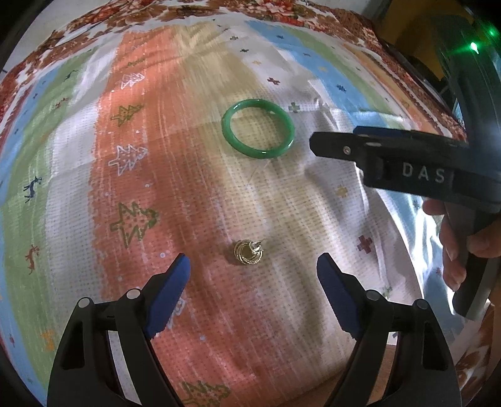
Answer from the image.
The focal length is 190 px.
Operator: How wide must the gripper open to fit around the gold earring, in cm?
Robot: 2.2cm
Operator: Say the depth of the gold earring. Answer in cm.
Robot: 14.2cm
